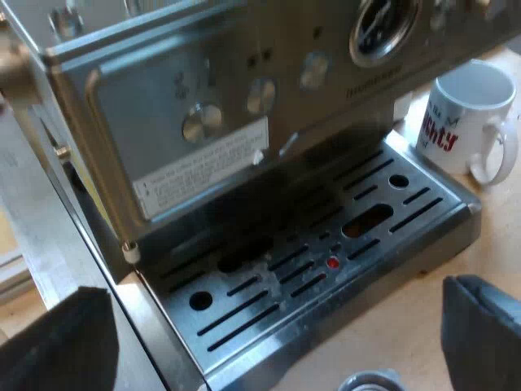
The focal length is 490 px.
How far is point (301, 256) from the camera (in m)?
0.429
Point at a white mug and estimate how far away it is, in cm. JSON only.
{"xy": [465, 114], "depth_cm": 49.7}
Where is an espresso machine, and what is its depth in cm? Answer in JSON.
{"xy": [245, 107], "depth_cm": 21.5}
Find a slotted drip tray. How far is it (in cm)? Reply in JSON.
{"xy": [408, 204], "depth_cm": 46.2}
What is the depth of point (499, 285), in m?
0.471
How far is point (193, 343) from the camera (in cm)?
38.0
